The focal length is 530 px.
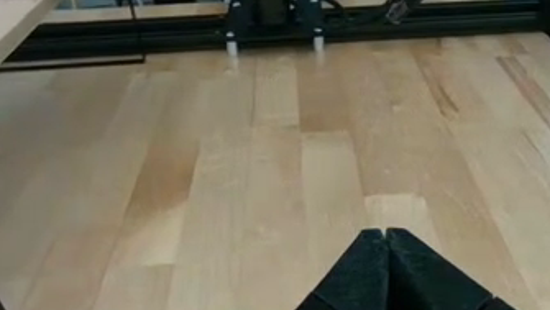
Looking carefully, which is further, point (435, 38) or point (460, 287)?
point (435, 38)

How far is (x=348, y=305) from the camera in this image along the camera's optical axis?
69 millimetres

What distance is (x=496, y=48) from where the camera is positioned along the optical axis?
62.3cm

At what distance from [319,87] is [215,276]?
274 millimetres

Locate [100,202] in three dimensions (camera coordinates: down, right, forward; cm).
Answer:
(3.8, -13.8, 44.4)

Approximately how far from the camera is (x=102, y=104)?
583 mm

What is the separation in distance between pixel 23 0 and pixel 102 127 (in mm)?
156

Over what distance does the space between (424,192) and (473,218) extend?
46mm

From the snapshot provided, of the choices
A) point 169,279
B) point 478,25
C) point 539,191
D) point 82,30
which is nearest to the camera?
point 169,279

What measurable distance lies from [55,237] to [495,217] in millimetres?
330

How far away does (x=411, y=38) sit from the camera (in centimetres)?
66.2

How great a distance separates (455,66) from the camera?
0.589 metres

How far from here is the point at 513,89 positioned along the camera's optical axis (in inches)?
21.12

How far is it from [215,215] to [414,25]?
38.7 centimetres

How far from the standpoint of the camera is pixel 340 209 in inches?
16.11

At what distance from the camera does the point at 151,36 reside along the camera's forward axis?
686 mm

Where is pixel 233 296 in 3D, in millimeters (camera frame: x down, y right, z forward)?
(92, -26, 349)

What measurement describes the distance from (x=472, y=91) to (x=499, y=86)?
0.033m

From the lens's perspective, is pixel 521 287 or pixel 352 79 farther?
pixel 352 79

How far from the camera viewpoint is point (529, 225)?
0.372 metres

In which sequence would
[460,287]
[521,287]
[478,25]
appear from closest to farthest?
1. [460,287]
2. [521,287]
3. [478,25]

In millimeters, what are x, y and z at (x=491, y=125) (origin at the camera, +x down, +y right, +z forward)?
(-28, 206, 484)

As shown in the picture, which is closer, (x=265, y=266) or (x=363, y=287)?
(x=363, y=287)
